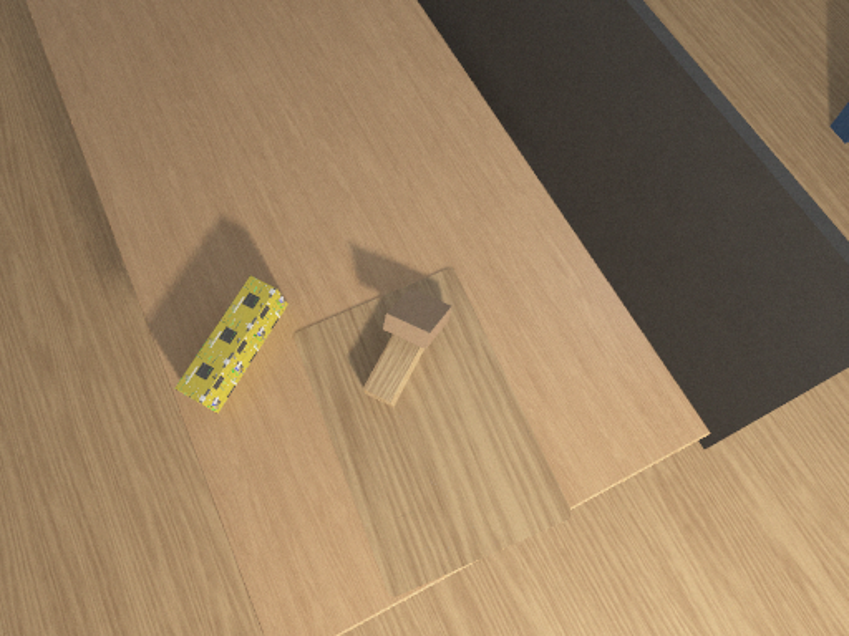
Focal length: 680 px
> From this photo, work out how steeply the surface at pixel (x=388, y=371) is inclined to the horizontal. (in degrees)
Around 0°
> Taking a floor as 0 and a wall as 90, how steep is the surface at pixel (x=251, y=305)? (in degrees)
Around 1°
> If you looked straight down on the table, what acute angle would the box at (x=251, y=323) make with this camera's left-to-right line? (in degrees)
Around 61°
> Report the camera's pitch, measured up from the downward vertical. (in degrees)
Around 21°
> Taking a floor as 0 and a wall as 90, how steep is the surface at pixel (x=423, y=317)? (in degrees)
Around 34°
